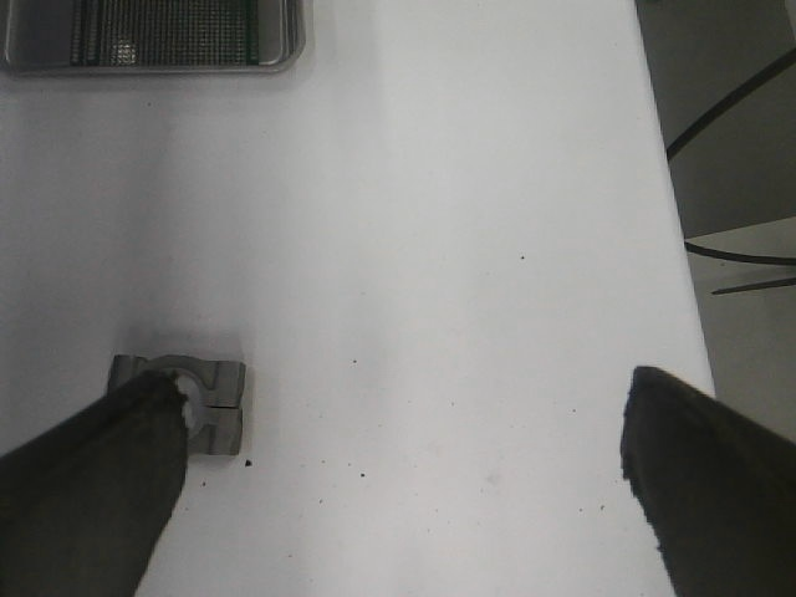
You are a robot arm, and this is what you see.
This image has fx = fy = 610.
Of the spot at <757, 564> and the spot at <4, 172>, the spot at <757, 564> is higher.
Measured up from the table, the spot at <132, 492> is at 181 mm.
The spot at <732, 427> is 197 mm above the table.
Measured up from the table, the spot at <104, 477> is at 189 mm.
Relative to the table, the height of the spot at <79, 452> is 194 mm.
